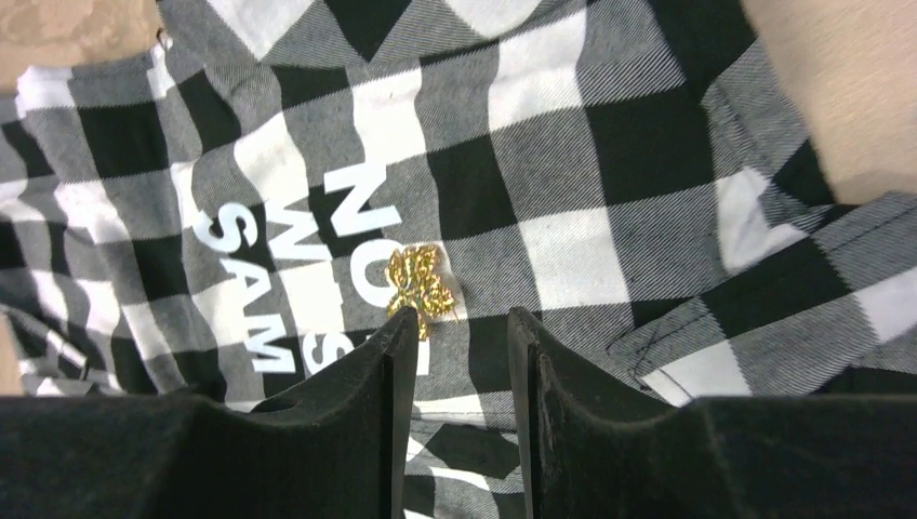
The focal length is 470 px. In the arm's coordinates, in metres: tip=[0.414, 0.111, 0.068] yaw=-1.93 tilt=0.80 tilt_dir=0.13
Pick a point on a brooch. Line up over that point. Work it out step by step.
Brooch: at (420, 279)
Where the gripper would land: (519, 279)
Offset right in the picture ≈ -0.044 m
Offset up in the picture ≈ -0.004 m
Picture right, in the arm's axes = (cos(yaw), sin(yaw)) = (cos(-1.93), sin(-1.93)) = (-0.352, -0.936)
Picture up, in the arm's axes = (-sin(yaw), cos(yaw)) = (0.936, -0.352)
Move = offset right × picture right + offset up × picture up = -0.044 × (-0.352, -0.936) + (-0.004) × (0.936, -0.352) = (0.012, 0.043) m
Target = tip + move = (0.414, 0.111) + (0.012, 0.043) = (0.426, 0.154) m
Distance to move = √(0.012² + 0.043²) = 0.045 m
Lined up before moving (within 0.02 m)? 0.045 ≥ 0.02, so no
